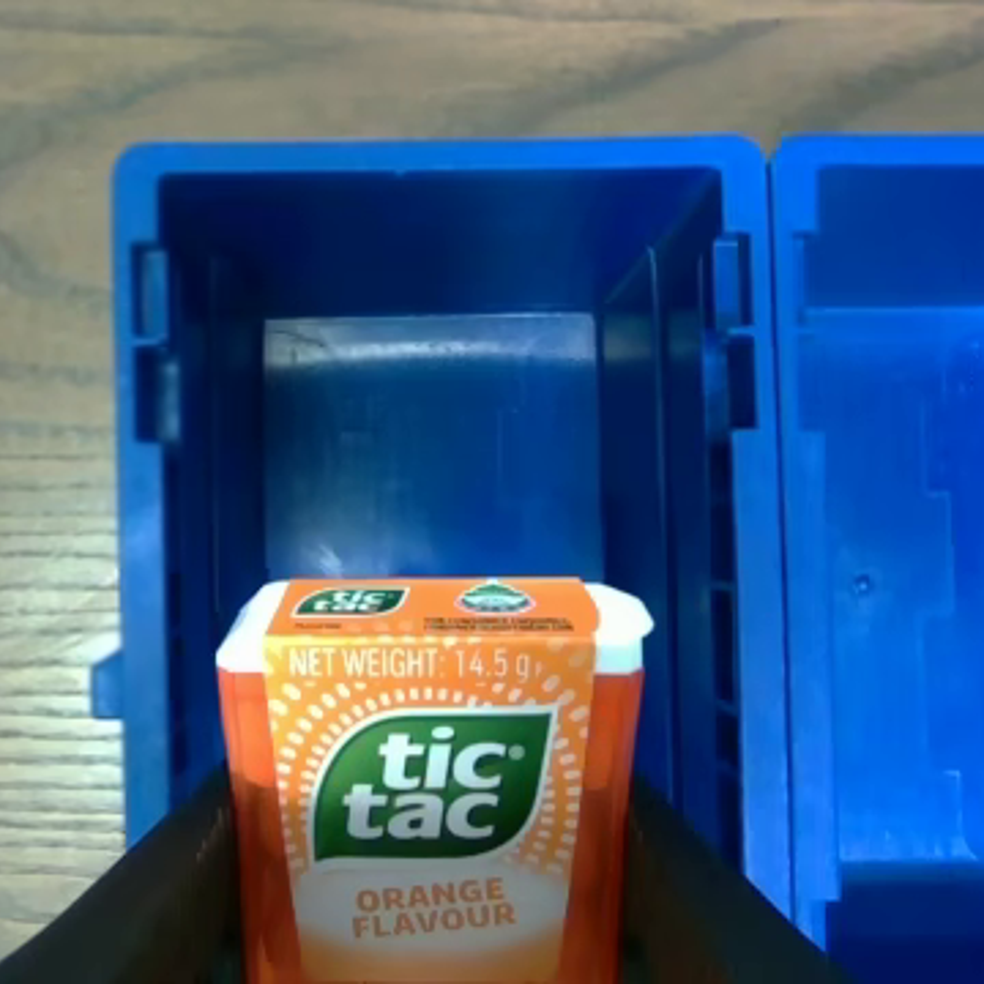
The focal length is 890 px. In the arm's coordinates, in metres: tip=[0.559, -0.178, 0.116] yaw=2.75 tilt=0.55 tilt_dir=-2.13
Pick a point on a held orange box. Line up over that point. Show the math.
Held orange box: pixel (438, 796)
Going straight down, the gripper lands at: (415, 822)
Gap right in the picture ≈ 0.001 m
Gap up in the picture ≈ 0.008 m
Picture right, in the arm's axes = (cos(yaw), sin(yaw)) = (cos(2.75), sin(2.75)) = (-0.924, 0.382)
Picture up, in the arm's axes = (-sin(yaw), cos(yaw)) = (-0.382, -0.924)
Move = gap right × picture right + gap up × picture up = 0.001 × (-0.924, 0.382) + 0.008 × (-0.382, -0.924) = (-0.004, -0.007) m
Goal = tip + move = (0.559, -0.178) + (-0.004, -0.007) = (0.555, -0.185) m
Length of the move = √((-0.004)² + (-0.007)²) = 0.008 m
Already lined up (within 0.02 m)? 0.008 < 0.02, so yes
